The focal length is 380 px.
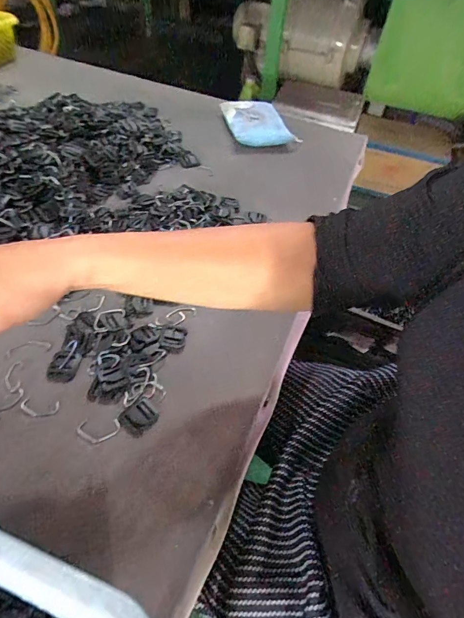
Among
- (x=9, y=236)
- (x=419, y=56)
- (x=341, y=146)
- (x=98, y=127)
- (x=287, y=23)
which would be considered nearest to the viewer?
(x=9, y=236)

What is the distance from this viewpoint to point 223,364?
17.02 inches

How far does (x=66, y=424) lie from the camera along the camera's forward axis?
37.3 cm

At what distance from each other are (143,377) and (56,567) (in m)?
0.213

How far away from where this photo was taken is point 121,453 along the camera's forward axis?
36.1 cm

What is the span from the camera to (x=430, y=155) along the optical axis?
1.651m

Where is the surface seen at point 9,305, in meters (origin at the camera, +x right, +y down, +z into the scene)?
(-0.143, -0.002, 0.238)

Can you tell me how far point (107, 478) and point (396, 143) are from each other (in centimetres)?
176.9

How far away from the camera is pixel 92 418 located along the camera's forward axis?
377mm

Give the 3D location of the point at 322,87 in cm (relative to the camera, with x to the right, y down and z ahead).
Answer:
(40.1, -98.7, 168.4)

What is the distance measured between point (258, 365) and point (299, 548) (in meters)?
0.200

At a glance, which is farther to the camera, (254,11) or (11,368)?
(254,11)

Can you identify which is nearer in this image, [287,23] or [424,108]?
[287,23]

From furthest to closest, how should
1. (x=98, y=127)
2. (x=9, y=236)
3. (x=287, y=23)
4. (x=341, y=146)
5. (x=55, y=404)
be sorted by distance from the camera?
(x=287, y=23) → (x=341, y=146) → (x=98, y=127) → (x=9, y=236) → (x=55, y=404)

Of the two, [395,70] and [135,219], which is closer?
[135,219]

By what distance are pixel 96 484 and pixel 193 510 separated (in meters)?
0.092

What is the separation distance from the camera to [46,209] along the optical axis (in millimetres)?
554

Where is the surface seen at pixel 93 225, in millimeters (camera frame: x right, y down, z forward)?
(-206, -125, 556)

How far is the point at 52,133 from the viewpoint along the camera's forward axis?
0.615 meters

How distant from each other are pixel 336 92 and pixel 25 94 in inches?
53.11

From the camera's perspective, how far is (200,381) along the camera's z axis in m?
0.416

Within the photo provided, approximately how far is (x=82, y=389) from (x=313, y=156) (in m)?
0.632

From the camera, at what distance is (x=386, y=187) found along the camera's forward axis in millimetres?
1576
